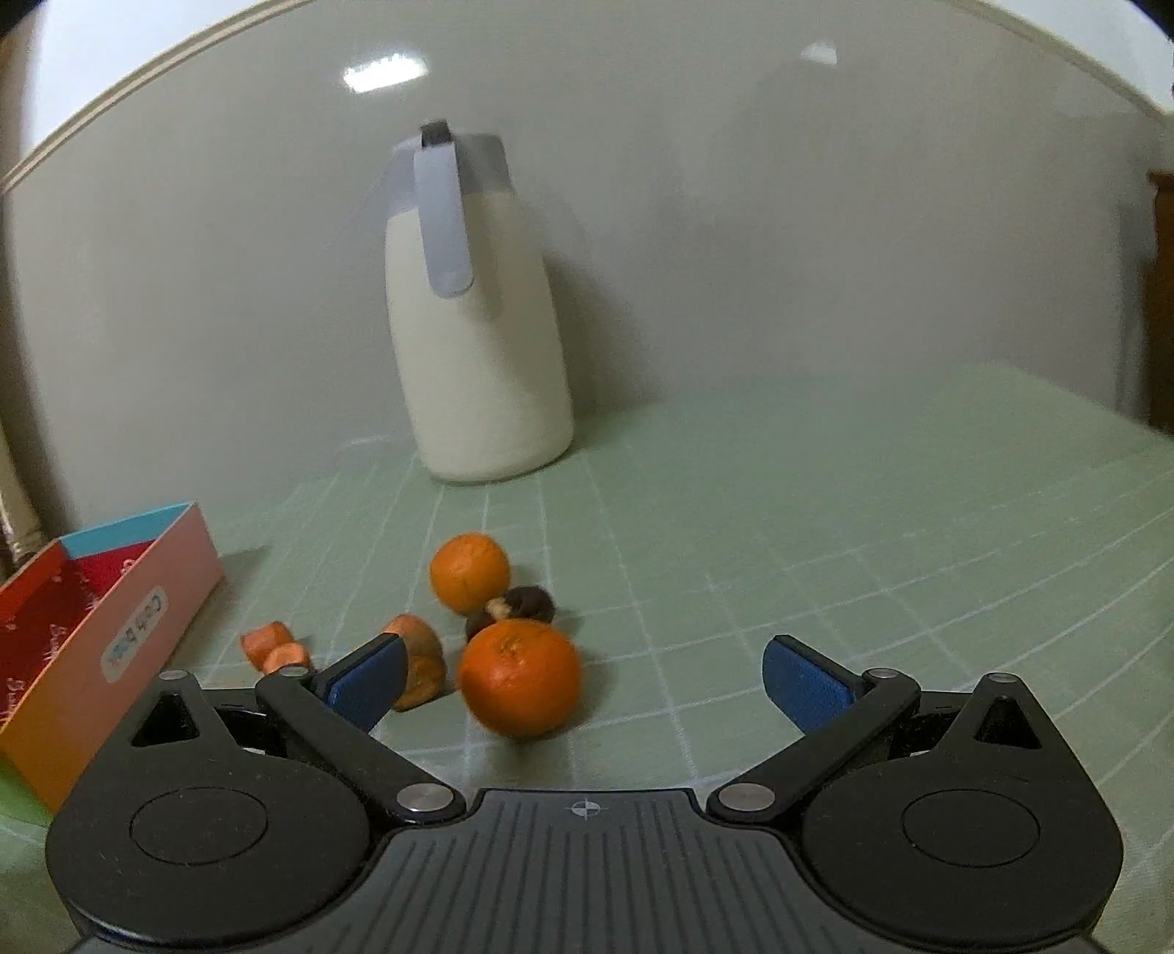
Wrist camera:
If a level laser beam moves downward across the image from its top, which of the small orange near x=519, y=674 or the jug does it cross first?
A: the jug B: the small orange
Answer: A
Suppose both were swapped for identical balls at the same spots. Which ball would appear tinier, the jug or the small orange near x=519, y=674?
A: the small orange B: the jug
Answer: B
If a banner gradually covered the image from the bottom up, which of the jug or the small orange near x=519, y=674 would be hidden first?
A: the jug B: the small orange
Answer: B
